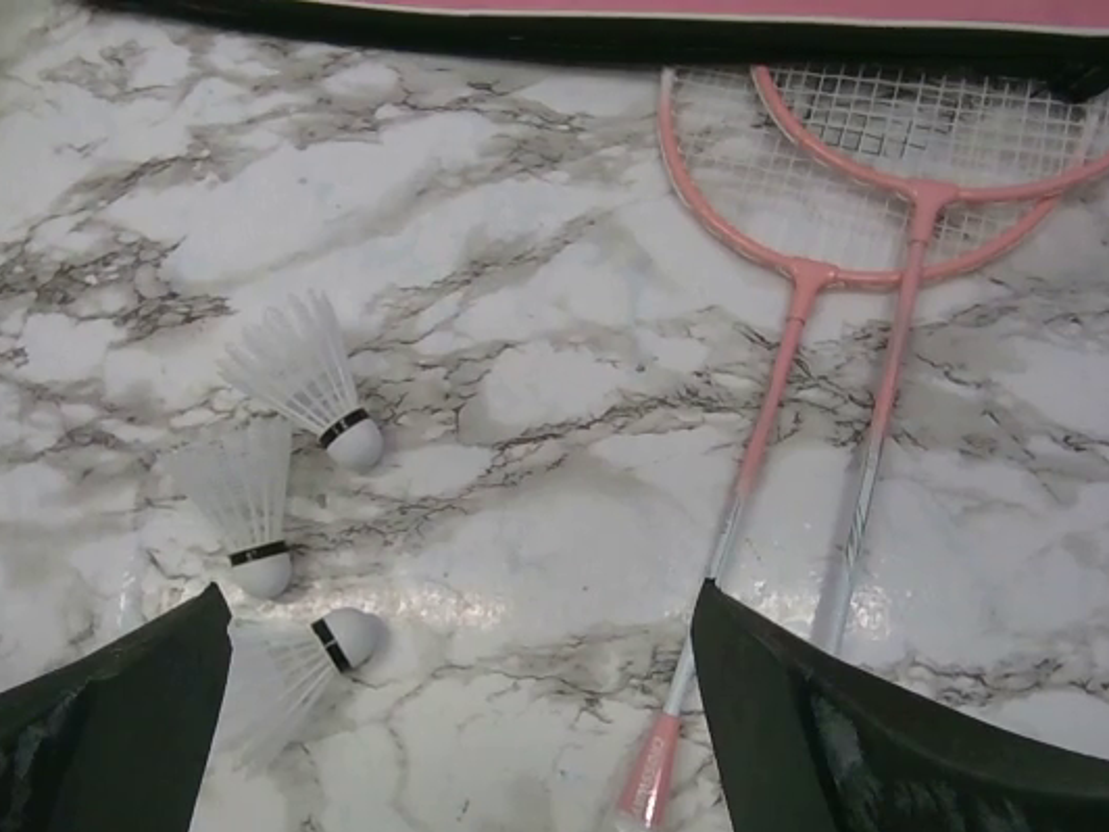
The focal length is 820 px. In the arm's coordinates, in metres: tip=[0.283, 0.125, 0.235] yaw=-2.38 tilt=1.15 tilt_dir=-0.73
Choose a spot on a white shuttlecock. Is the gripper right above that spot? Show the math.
White shuttlecock: at (288, 363)
Spot straight below the gripper: (569, 681)
Error right in the image ≈ -0.124 m
Error up in the image ≈ 0.148 m
Image right, in the arm's axes = (cos(yaw), sin(yaw)) = (cos(-2.38), sin(-2.38)) = (-0.724, -0.690)
Image up, in the arm's axes = (-sin(yaw), cos(yaw)) = (0.690, -0.724)
Move = error right × image right + error up × image up = -0.124 × (-0.724, -0.690) + 0.148 × (0.690, -0.724) = (0.192, -0.022) m
Target = tip + move = (0.283, 0.125) + (0.192, -0.022) = (0.475, 0.103) m
Length of the move = √(0.192² + (-0.022)²) = 0.193 m
Lined up (within 0.02 m)? 0.193 ≥ 0.02, so no
